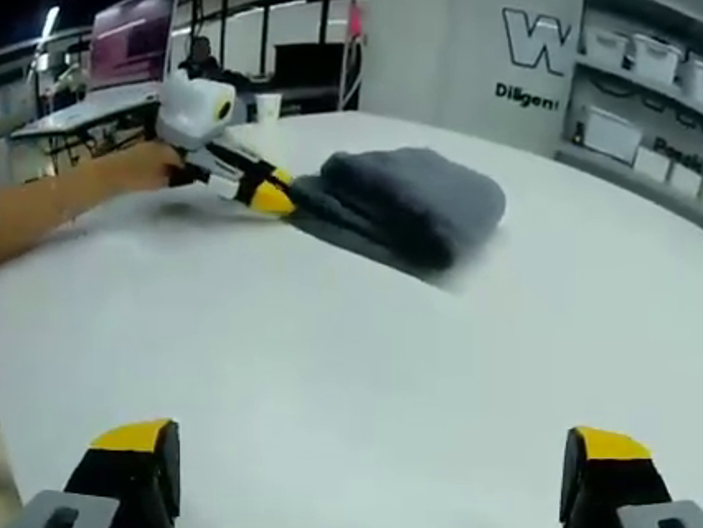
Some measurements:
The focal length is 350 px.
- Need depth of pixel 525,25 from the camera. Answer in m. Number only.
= 1.92
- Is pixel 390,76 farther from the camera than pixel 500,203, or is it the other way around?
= pixel 390,76
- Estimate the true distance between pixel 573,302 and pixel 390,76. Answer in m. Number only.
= 2.78
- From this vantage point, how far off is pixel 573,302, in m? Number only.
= 0.29
